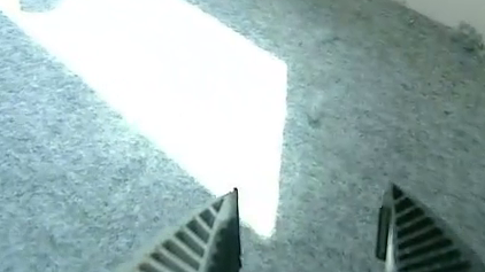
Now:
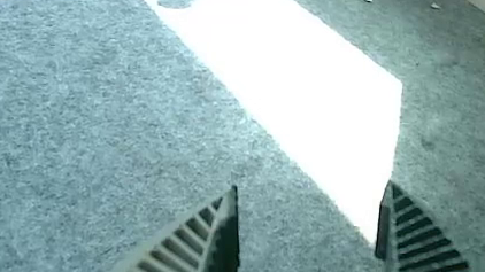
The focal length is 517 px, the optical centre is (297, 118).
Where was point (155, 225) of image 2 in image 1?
[31, 245]
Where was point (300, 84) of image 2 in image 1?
[183, 77]
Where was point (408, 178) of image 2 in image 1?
[297, 158]
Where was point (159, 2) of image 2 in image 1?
[21, 7]
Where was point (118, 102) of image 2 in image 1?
out of view
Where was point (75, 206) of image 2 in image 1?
out of view
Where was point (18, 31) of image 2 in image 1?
out of view
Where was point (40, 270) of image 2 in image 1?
out of view
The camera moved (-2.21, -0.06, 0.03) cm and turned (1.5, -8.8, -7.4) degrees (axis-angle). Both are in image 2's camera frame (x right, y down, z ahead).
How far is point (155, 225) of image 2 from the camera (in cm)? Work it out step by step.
Same point in image 1: (31, 245)
Lens distortion: small
With the camera's turn undone = (31, 245) rotated by (-1.5, 8.8, 7.4) degrees = (110, 222)
Shift in x = 110 - 155 = -45 px
Pixels from centre = 110 - 297 = -187 px
Depth = (focal length * move right - pixels from centre * move ahead) / shift = (517 * (-2.21) - (-187) * 0.03) / (-45) = (-1142.57 - (-5.61)) / (-45) = -1136.96 / (-45) = 25.3 cm
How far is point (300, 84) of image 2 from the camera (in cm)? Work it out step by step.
Same point in image 1: (183, 77)
Lens distortion: small
With the camera's turn undone = (183, 77) rotated by (-1.5, 8.8, 7.4) degrees = (269, 82)
Shift in x = 269 - 300 = -31 px
Pixels from centre = 269 - 297 = -28 px
Depth = (focal length * move right - pixels from centre * move ahead) / shift = (517 * (-2.21) - (-28) * 0.03) / (-31) = (-1142.57 - (-0.84)) / (-31) = -1141.73 / (-31) = 36.8 cm
